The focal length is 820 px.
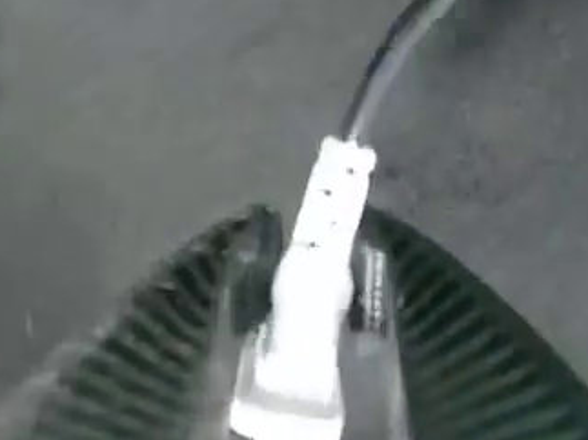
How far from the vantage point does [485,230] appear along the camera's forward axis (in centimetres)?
20.2

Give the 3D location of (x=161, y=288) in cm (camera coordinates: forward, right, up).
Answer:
(11.2, -1.7, -0.9)

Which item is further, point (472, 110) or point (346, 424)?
point (346, 424)

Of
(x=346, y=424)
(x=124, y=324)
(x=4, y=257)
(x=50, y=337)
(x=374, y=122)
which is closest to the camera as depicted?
(x=124, y=324)

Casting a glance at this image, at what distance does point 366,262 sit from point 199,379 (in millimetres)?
34

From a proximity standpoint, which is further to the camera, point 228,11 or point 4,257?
point 4,257

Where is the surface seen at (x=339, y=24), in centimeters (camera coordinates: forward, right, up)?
(15.9, 0.9, 3.8)

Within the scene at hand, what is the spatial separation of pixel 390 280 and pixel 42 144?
0.334 feet

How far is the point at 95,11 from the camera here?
0.520ft

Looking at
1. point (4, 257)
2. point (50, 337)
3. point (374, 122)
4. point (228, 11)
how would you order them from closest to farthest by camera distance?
point (228, 11) < point (374, 122) < point (4, 257) < point (50, 337)

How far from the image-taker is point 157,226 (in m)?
0.20

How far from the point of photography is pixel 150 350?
0.10 metres

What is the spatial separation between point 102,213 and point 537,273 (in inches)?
4.34

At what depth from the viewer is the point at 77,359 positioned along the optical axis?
0.10 m

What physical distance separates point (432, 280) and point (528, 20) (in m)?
0.07

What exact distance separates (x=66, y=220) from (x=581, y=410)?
0.14 meters

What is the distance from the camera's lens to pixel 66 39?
164 millimetres

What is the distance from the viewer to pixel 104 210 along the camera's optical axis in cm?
20.0

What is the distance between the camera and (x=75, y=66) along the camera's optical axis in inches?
6.64

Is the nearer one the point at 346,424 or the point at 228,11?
the point at 228,11

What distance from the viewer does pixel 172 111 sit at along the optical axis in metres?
0.18

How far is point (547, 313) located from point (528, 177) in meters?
0.05

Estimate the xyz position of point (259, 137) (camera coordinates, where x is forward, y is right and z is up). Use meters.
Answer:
(0.181, -0.008, 0.018)
